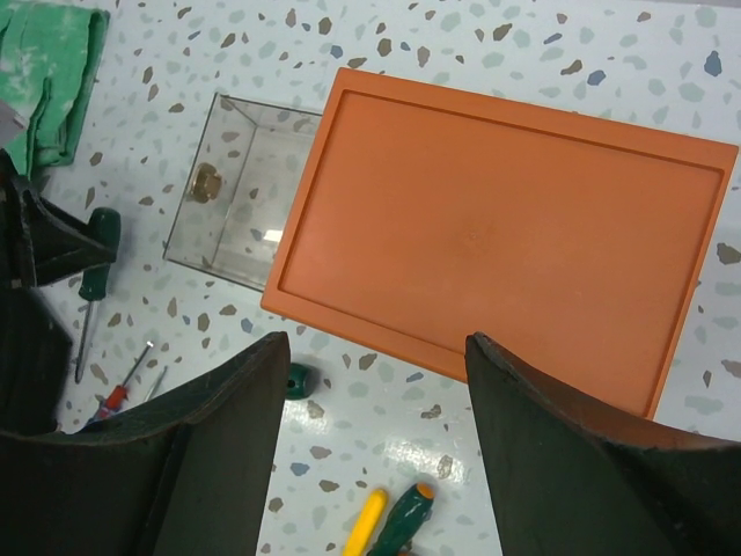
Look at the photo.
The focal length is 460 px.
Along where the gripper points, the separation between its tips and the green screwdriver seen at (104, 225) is 0.258 m.
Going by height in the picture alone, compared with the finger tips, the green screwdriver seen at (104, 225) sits higher.
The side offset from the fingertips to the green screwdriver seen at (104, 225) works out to 0.279 m left.
